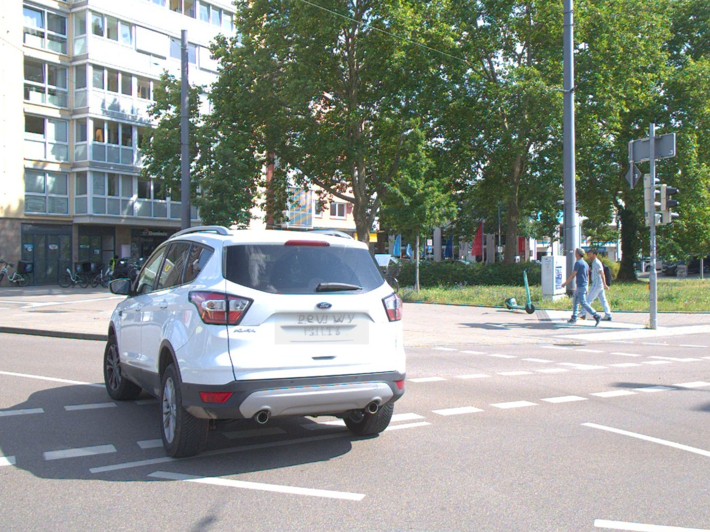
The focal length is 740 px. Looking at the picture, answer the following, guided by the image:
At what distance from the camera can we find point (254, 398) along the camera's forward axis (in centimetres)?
479

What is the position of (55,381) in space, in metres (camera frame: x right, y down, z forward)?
(-3.61, 1.33, 9.11)

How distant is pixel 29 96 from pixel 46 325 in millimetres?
25481

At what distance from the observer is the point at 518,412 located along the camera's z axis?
7067 millimetres

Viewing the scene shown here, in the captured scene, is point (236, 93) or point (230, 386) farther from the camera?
point (236, 93)

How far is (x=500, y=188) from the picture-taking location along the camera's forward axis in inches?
1565

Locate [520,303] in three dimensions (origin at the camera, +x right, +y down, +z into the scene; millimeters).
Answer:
(4532, 994, 20028)

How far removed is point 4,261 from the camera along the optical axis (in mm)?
37145

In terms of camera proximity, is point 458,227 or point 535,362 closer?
point 535,362

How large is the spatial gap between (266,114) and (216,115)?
2558 mm

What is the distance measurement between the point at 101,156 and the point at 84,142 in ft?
3.45

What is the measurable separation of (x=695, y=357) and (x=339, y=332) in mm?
8277

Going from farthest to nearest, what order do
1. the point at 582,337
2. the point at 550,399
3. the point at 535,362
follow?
the point at 582,337
the point at 535,362
the point at 550,399

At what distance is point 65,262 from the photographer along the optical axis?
3663cm

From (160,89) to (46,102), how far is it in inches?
254

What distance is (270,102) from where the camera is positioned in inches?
1508

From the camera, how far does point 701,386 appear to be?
8.45 m

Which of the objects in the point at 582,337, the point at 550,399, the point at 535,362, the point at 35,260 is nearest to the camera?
the point at 550,399

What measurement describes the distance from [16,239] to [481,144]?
25.6 m

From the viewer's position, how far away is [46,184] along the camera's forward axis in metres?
39.2

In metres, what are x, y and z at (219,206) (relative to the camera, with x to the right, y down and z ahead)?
(-5.56, -2.31, 30.73)

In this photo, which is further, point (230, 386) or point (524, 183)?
point (524, 183)

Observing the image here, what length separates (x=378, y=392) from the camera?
515 centimetres
